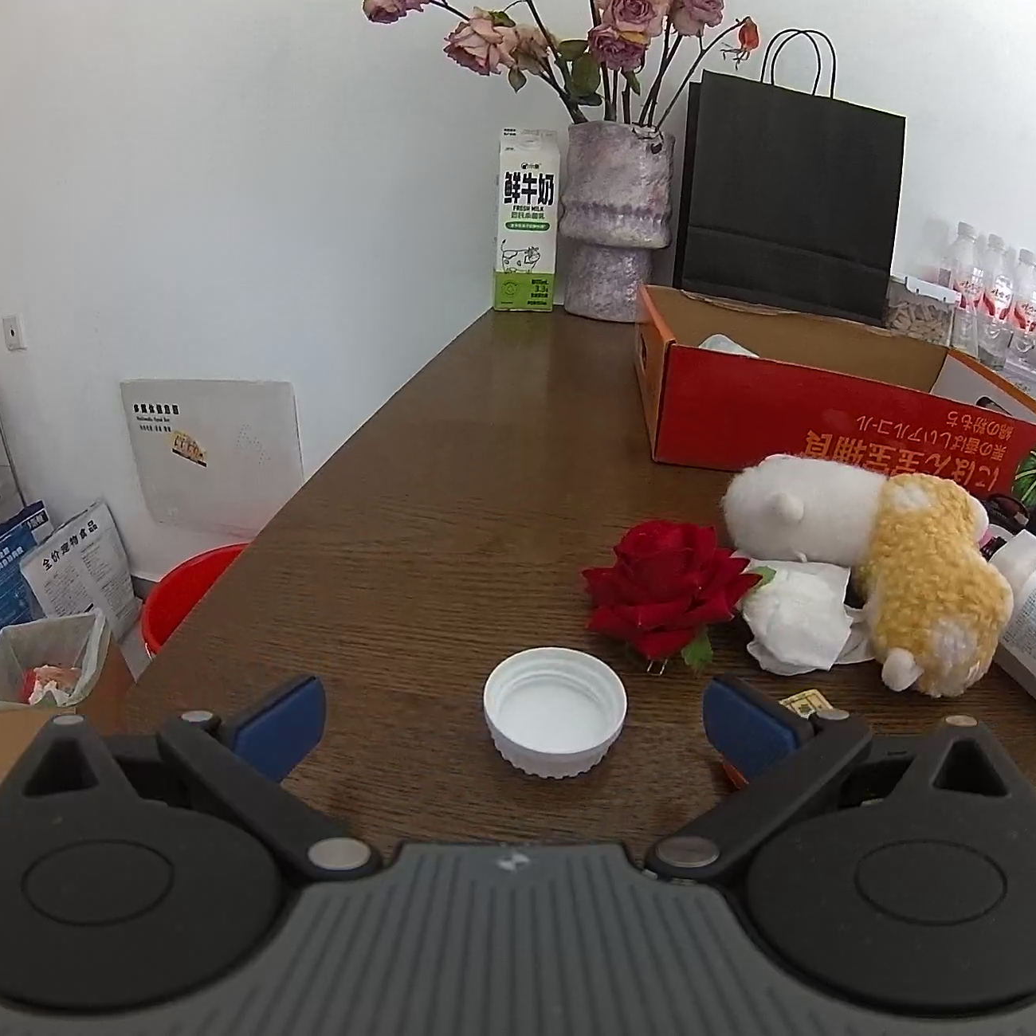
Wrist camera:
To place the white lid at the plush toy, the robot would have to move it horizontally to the right in the image.
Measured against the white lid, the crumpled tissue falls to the right in the image.
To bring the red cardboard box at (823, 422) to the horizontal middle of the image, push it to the left.
